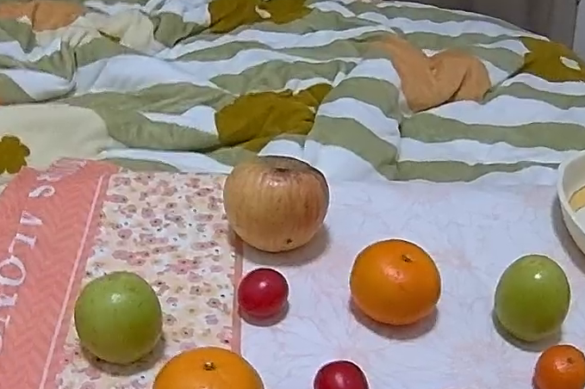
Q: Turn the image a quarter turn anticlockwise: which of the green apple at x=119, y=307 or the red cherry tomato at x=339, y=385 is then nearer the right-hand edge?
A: The red cherry tomato.
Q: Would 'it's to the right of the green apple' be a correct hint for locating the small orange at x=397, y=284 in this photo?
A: Yes.
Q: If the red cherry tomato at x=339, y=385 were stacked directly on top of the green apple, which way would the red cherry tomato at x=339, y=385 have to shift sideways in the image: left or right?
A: Left.
